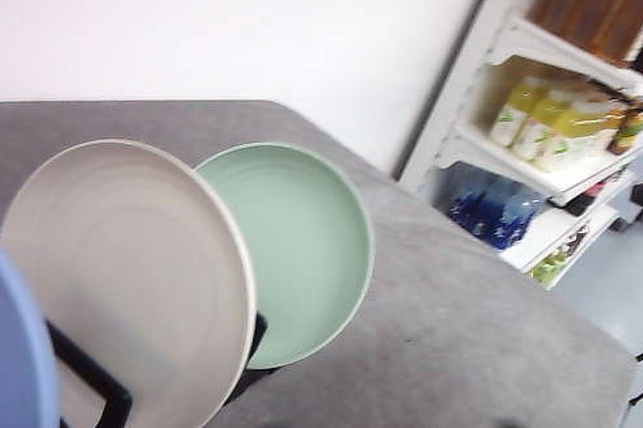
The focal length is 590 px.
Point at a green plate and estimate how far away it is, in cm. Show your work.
Pixel: (299, 212)
Edge pixels: (269, 145), (322, 346)
Span in the image = √((322 − 269)² + (346 − 145)²) = 208 px
Actual span ≈ 19.5 cm
Depth = focal length × actual span / span in the image = 590 × 19.5 / 208 = 55.3 cm
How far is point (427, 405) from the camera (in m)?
0.615
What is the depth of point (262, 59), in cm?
108.4
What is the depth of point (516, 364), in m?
0.754
